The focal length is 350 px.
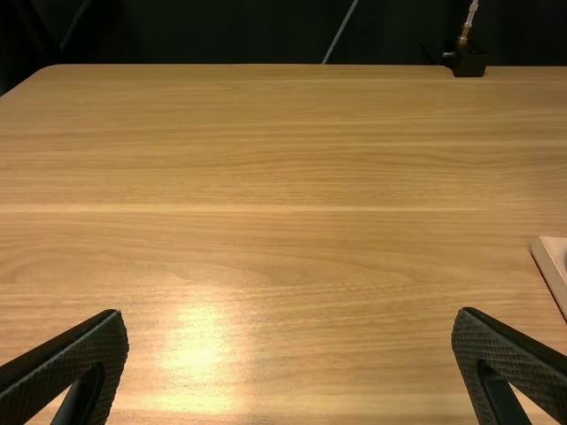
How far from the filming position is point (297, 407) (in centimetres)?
19.2

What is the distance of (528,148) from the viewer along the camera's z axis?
0.388 m

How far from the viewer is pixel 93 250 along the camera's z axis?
276 millimetres

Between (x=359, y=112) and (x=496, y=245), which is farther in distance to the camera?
(x=359, y=112)

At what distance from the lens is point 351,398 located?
195mm

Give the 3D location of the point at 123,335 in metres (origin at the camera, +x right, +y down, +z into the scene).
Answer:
(-0.038, 0.029, 0.080)

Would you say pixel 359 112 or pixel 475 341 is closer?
pixel 475 341

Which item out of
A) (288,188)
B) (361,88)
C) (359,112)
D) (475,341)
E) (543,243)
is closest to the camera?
(475,341)

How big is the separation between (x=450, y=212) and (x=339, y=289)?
13.5 cm

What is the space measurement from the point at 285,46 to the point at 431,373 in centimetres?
55.9

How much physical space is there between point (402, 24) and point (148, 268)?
576 mm

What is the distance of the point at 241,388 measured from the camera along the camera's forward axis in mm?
199

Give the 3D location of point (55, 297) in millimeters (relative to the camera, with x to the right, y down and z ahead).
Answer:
(-164, 62, 244)

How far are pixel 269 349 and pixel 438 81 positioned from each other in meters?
0.483

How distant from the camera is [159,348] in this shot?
21.7 centimetres

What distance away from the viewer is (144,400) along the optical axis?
194 mm

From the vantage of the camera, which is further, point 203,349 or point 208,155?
point 208,155

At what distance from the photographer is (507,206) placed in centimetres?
31.5

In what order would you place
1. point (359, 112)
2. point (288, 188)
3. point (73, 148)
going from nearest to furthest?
point (288, 188), point (73, 148), point (359, 112)

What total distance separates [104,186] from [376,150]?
28.4cm

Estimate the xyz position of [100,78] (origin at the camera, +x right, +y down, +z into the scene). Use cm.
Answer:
(-28.7, -20.5, 53.0)

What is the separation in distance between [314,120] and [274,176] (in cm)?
12.5

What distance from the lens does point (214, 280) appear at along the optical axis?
0.838ft
